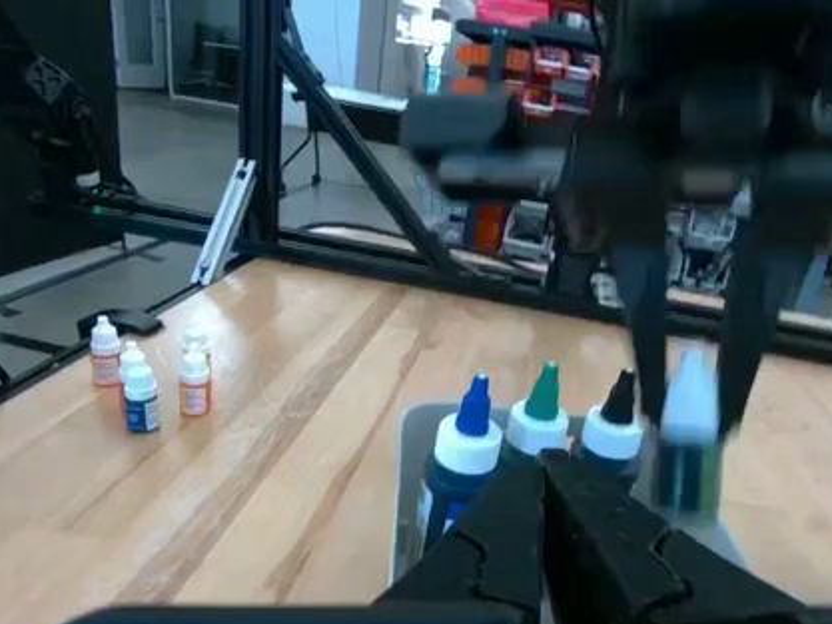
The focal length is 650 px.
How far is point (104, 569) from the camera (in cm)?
30.4
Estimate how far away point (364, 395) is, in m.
0.492
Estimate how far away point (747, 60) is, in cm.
17.4
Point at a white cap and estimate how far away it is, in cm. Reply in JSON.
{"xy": [465, 455], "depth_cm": 27.0}
